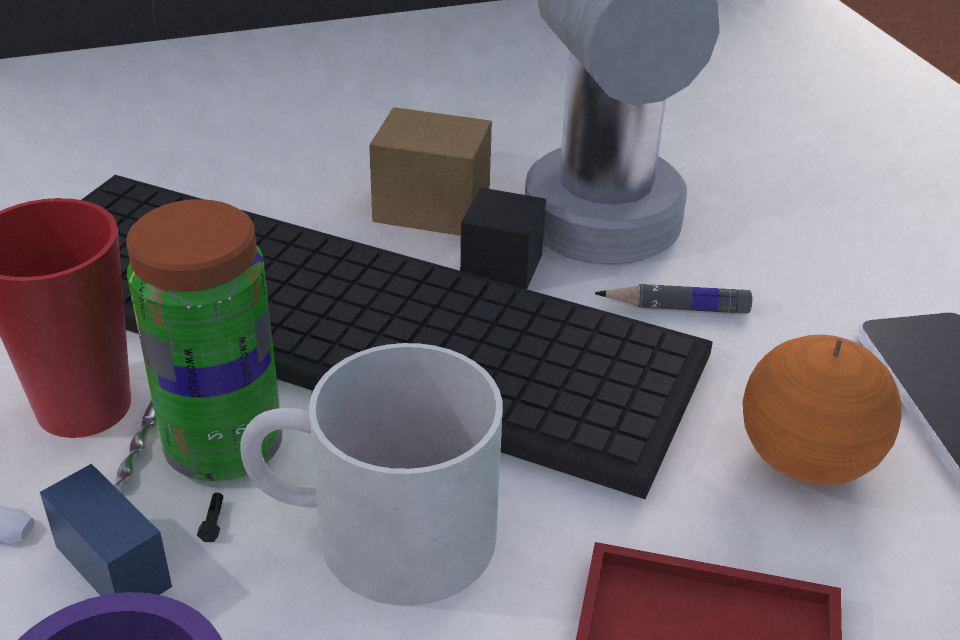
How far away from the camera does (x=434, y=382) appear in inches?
22.62

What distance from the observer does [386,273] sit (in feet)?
2.400

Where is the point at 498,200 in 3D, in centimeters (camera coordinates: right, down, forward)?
(1.2, -7.7, 75.1)

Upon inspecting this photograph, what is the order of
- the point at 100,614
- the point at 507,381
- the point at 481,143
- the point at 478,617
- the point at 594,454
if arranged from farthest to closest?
the point at 481,143 → the point at 507,381 → the point at 594,454 → the point at 478,617 → the point at 100,614

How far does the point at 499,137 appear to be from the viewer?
2.970ft

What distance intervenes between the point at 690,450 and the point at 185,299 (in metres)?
0.283

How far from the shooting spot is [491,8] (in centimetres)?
109.8

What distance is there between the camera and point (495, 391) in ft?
1.768

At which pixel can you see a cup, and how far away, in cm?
(65,313), 57.5 cm

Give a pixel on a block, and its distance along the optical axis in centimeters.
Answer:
[503, 236], 72.7 centimeters

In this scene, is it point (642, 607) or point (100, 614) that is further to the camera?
point (642, 607)

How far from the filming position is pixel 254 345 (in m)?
0.567

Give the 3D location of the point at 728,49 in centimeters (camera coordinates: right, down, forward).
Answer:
(22.2, -24.1, 104.0)

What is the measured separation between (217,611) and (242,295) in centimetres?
14.8

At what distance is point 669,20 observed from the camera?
26.74 inches

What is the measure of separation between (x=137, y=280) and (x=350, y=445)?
0.132 meters

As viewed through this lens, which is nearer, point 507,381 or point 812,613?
point 812,613

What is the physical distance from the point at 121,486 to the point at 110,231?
0.131 meters

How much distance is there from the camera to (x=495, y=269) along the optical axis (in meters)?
0.744
